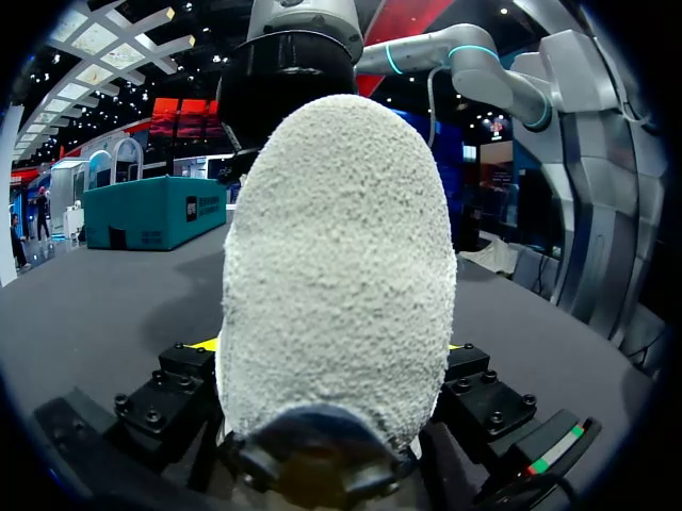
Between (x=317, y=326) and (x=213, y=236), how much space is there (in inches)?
20.52

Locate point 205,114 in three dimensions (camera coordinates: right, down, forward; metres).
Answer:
(-3.269, -3.579, 4.228)

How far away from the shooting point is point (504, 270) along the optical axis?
1513mm

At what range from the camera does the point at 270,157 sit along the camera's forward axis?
5.3 cm

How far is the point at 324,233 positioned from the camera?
4.9 centimetres

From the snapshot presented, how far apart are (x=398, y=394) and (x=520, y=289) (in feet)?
1.22

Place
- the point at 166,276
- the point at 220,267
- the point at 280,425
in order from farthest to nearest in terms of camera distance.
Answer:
1. the point at 220,267
2. the point at 166,276
3. the point at 280,425

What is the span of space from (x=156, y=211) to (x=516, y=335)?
21.93 inches

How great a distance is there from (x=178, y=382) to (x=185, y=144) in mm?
6304

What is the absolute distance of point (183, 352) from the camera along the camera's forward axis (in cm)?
6.5

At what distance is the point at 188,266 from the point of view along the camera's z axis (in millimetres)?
287

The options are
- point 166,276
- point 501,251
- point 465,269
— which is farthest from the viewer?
point 501,251

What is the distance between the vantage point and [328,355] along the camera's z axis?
0.145 ft

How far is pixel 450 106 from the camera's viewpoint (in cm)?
461.1

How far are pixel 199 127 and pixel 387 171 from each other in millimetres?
6312

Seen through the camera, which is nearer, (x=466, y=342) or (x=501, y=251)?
(x=466, y=342)

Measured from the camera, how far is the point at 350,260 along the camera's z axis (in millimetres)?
48

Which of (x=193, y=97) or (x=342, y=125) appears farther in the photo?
(x=193, y=97)

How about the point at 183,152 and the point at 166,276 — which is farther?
the point at 183,152

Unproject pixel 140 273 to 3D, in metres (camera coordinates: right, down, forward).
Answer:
(-0.280, 0.026, 0.237)

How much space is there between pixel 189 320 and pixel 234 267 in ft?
0.53

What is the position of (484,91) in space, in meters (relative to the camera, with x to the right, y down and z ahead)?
(0.313, -0.341, 0.294)

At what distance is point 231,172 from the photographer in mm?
140
